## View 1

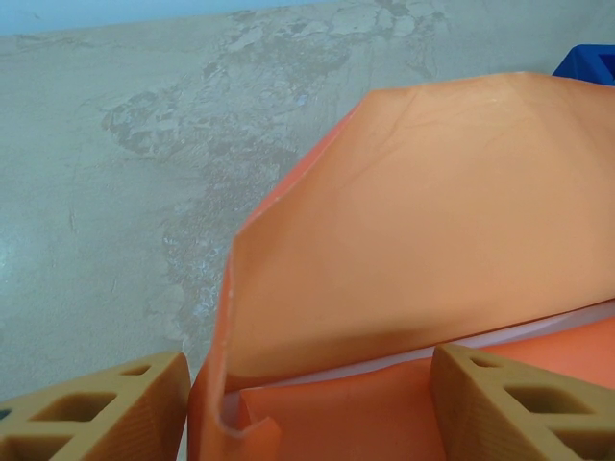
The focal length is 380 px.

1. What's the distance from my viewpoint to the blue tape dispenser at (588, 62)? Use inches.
~11.6 inches
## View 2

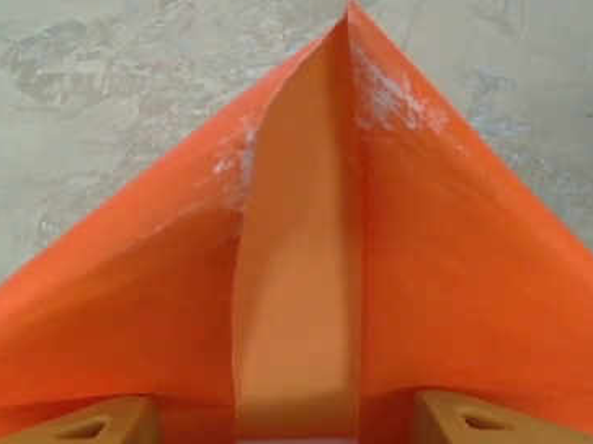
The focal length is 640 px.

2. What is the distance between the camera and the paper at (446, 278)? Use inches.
~3.3 inches
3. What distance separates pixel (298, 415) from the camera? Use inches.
~3.6 inches
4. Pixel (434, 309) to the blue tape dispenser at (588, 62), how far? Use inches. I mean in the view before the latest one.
~12.7 inches
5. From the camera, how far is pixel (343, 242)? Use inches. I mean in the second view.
~3.3 inches
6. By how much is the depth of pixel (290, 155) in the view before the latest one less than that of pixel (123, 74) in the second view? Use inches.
2.0 inches
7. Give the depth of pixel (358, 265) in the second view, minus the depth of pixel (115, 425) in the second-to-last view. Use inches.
0.9 inches
